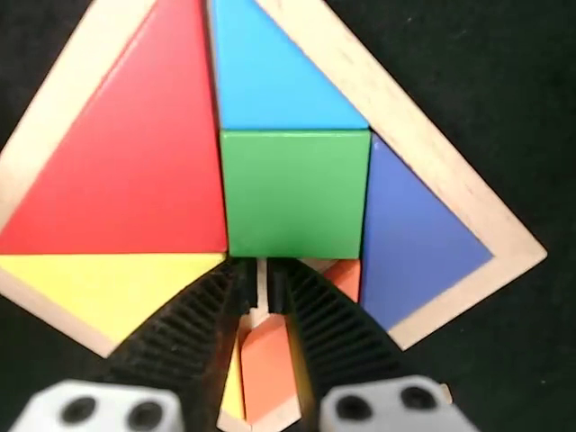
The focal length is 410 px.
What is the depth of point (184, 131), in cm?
11.4
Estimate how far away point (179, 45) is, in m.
0.10
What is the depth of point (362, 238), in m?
0.12
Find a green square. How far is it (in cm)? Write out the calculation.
Pixel: (296, 191)
Edge pixels: (225, 194), (364, 194)
Span in the image = 364 - 225 = 139 px
Actual span ≈ 4.0 cm
Depth = focal length × actual span / span in the image = 410 × 4.0 / 139 = 11.8 cm
